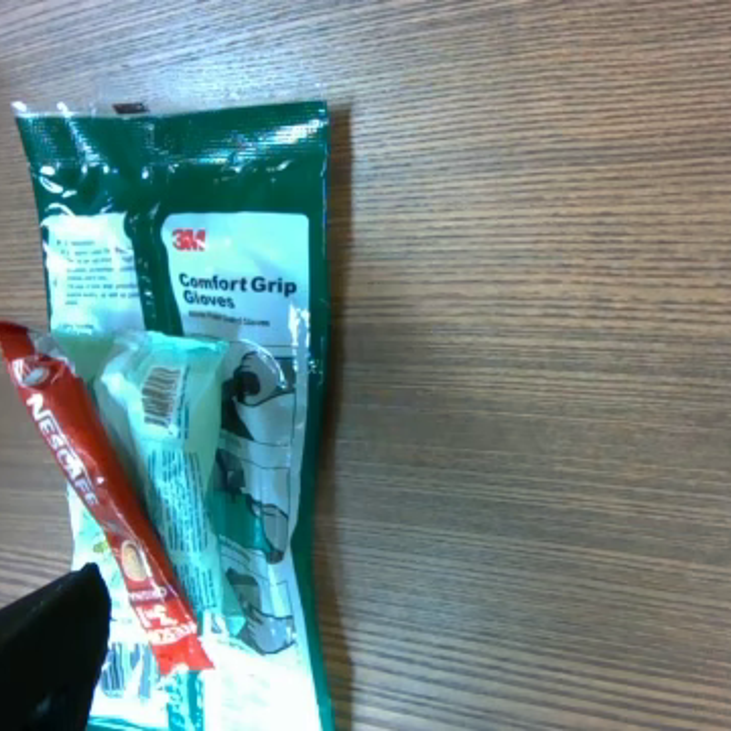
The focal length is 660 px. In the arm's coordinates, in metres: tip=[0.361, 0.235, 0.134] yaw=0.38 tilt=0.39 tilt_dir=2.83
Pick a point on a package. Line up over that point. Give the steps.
Package: pixel (177, 193)
Going straight down, the gripper lands at: (555, 394)
Gap right in the image ≈ -0.143 m
Gap up in the image ≈ 0.070 m
Image right, in the arm's axes = (cos(yaw), sin(yaw)) = (cos(0.38), sin(0.38)) = (0.929, 0.371)
Image up, in the arm's axes = (-sin(yaw), cos(yaw)) = (-0.371, 0.929)
Move = gap right × image right + gap up × image up = -0.143 × (0.929, 0.371) + 0.070 × (-0.371, 0.929) = (-0.159, 0.012) m
New position = tip + move = (0.361, 0.235) + (-0.159, 0.012) = (0.202, 0.247) m
Distance to move = √((-0.159)² + 0.012²) = 0.159 m
Lined up before moving (within 0.02 m)? 0.159 ≥ 0.02, so no
